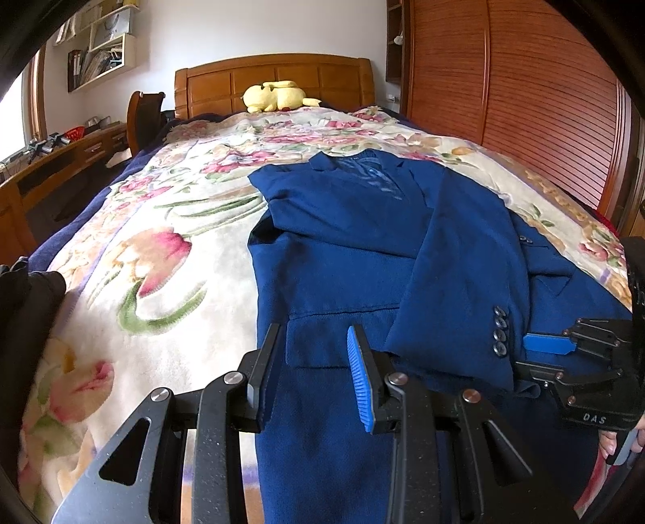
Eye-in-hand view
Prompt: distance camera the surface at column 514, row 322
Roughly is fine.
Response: 0.15 m

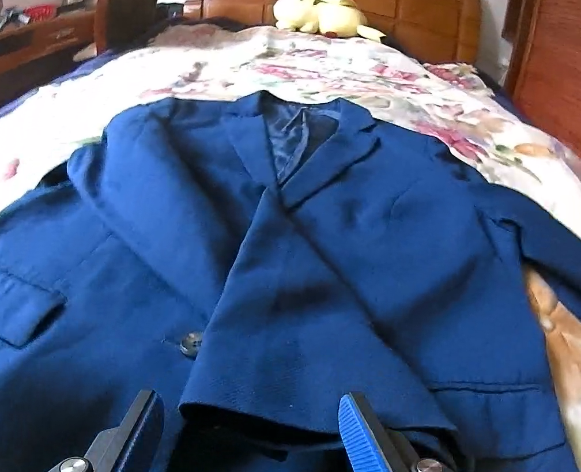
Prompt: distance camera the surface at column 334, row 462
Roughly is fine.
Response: 0.13 m

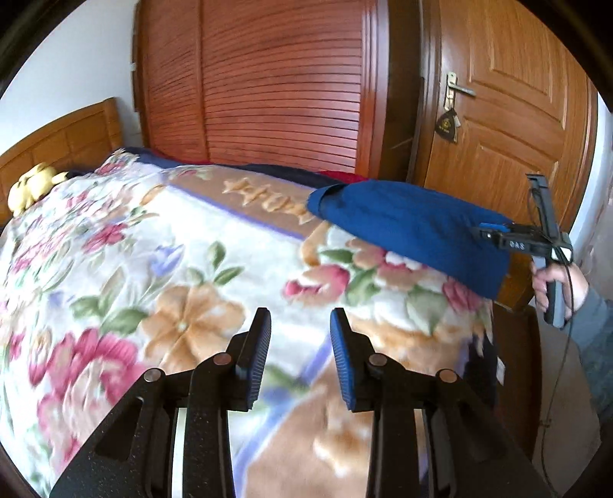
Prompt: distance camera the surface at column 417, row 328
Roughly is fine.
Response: 0.22 m

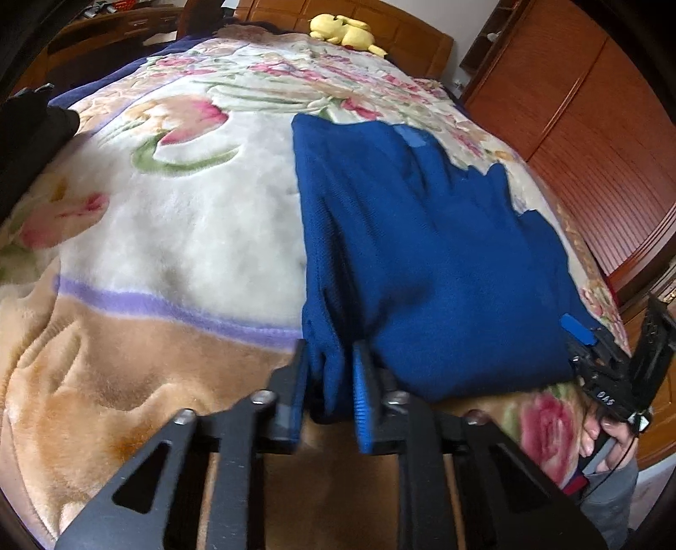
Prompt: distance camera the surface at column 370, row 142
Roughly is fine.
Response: 0.22 m

